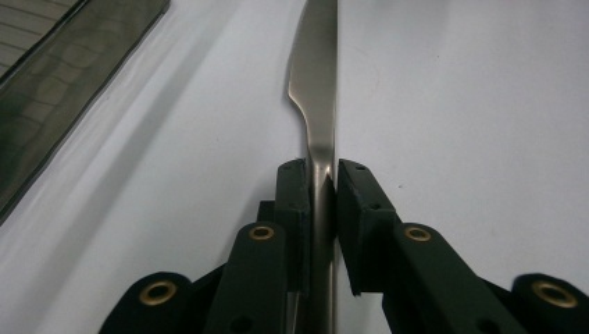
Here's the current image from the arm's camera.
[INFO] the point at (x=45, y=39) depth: 9.7 centimetres.
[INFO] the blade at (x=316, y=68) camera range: 12.5 centimetres.
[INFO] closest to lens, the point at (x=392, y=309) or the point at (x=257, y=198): The point at (x=392, y=309).
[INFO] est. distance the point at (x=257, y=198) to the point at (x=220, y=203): 1.4 centimetres.
